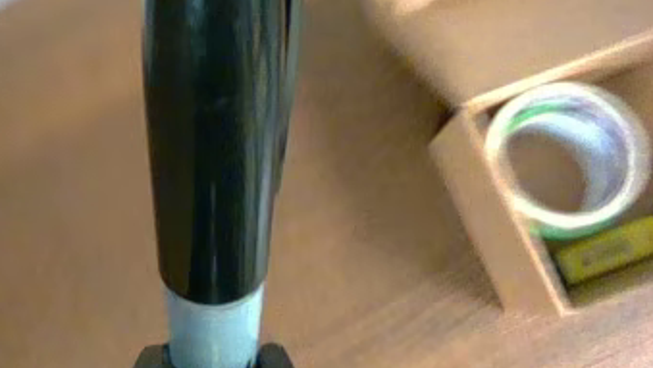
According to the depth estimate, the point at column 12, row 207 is 19.3 inches from the camera.
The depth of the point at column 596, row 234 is 18.9 inches.
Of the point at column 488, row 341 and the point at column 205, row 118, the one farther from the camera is the point at column 488, row 341.
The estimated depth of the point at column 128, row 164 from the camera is 19.6 inches.
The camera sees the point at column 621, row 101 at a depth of 20.2 inches.
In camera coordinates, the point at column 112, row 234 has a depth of 19.2 inches.
